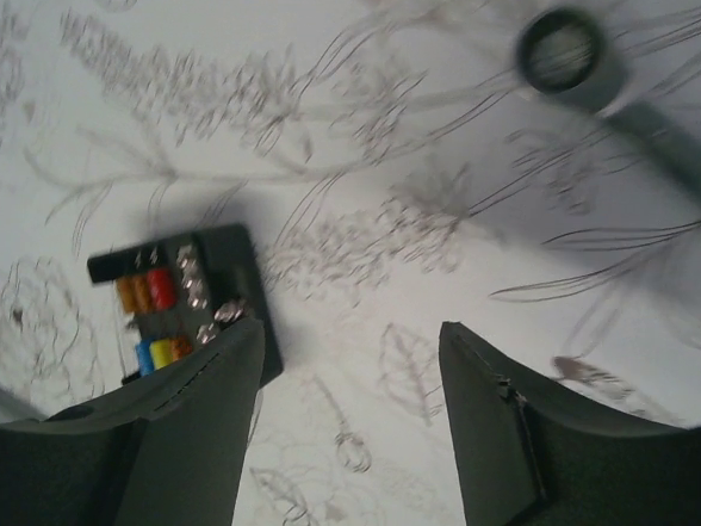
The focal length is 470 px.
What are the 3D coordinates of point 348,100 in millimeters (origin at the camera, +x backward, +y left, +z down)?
(-205, 1, -70)

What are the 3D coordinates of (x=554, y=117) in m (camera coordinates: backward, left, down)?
(-0.171, -0.075, -0.053)

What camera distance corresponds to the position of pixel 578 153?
0.556 feet

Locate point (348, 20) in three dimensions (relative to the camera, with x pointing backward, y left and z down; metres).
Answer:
(-0.198, 0.001, -0.102)

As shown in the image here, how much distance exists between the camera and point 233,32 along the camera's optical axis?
0.224m

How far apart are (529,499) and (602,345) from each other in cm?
12.9

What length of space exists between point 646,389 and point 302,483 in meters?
0.180

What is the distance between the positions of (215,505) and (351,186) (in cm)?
14.6

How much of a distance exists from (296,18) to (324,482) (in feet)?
0.760

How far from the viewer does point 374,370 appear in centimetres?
22.4

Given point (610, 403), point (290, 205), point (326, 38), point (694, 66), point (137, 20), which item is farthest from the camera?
point (137, 20)

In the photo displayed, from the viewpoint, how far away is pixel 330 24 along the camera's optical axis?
202 mm

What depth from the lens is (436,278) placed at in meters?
0.202

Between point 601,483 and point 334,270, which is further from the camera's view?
point 334,270

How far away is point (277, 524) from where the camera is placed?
0.899 feet

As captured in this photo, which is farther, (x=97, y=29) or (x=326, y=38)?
(x=97, y=29)

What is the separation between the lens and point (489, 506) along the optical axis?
0.295ft

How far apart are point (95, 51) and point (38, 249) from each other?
14.4cm

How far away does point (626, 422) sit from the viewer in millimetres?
69

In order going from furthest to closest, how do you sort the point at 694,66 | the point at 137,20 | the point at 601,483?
the point at 137,20, the point at 694,66, the point at 601,483

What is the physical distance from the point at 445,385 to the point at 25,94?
318mm

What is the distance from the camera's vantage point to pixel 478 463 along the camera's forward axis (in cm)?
9.8

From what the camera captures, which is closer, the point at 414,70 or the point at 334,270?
the point at 414,70
